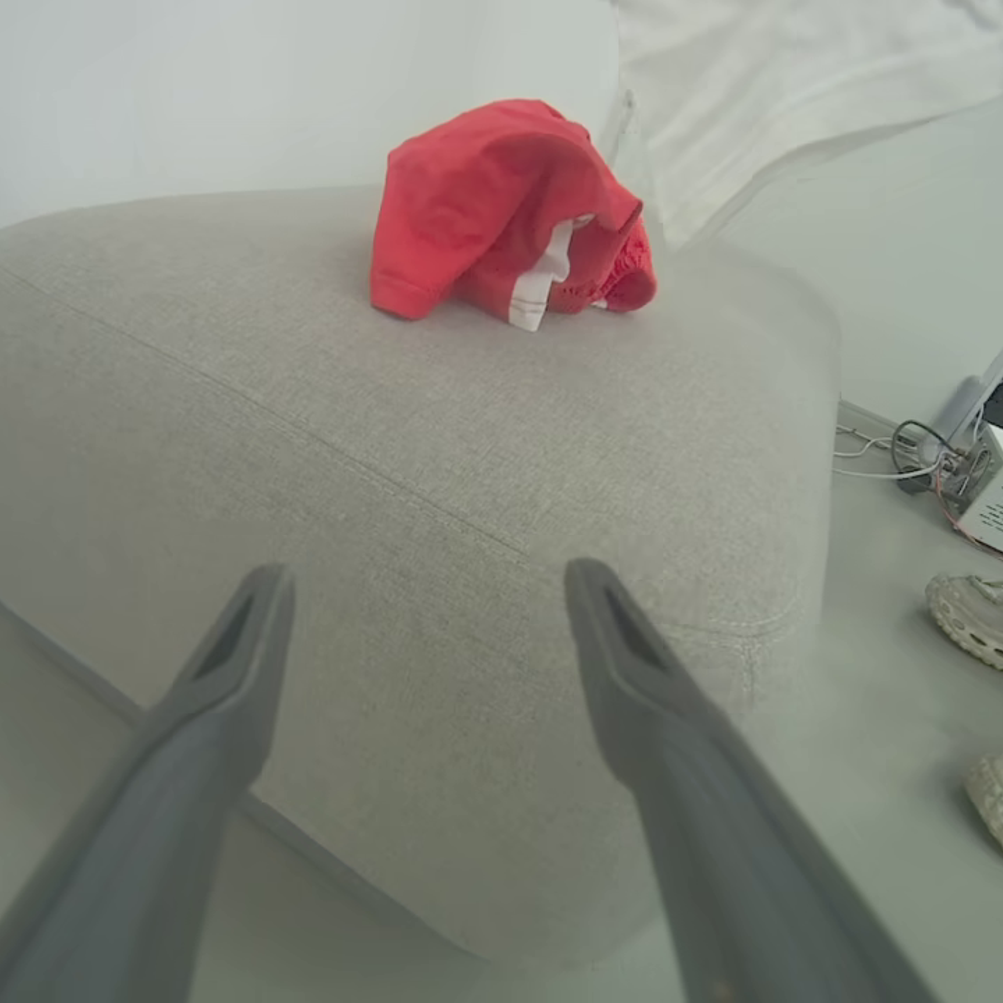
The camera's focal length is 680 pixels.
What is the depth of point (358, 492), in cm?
30.1
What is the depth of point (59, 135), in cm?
54.7
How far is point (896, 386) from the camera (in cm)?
138.8
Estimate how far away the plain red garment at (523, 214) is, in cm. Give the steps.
True size ≈ 14.5 cm
Edge pixels: (378, 214), (641, 214)
Size in pixels = 641 - 378 = 263 px
Distance from the camera = focal length * true size / size in pixels = 680 * 14.5 / 263 = 37.5 cm
